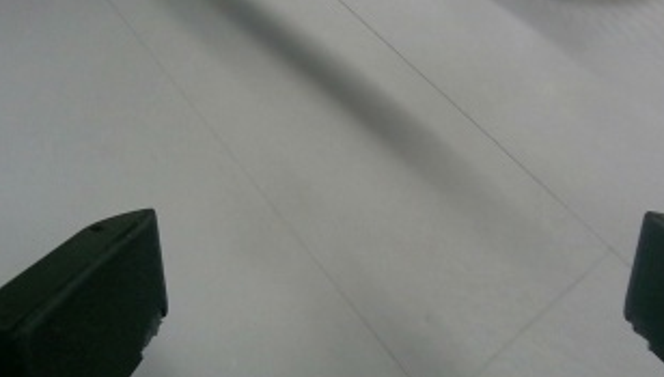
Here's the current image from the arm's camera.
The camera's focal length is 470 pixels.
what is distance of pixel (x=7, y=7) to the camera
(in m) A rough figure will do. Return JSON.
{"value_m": 0.24}
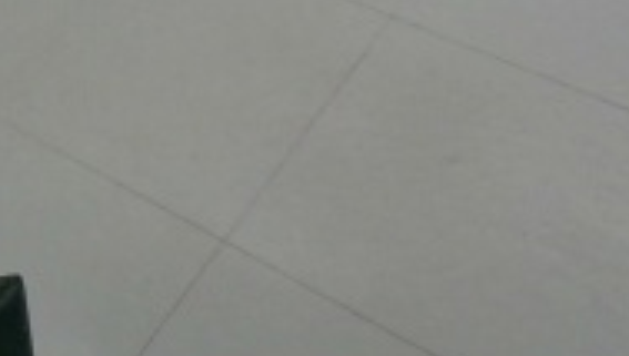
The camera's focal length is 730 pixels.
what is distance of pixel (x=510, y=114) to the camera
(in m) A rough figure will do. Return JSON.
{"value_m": 0.21}
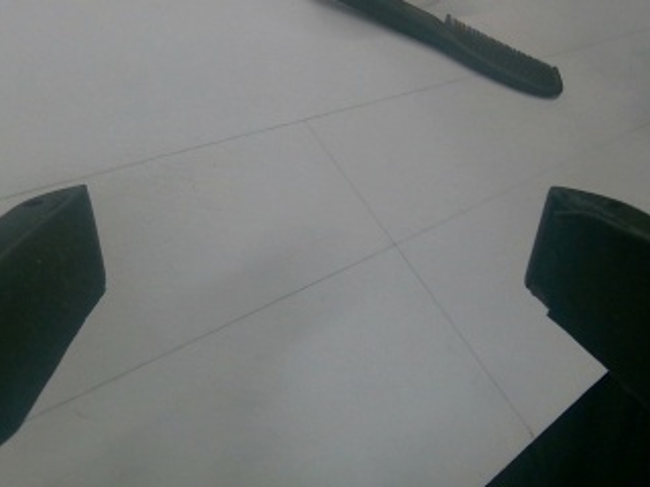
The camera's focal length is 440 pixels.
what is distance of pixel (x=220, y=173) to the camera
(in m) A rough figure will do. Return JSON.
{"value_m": 0.22}
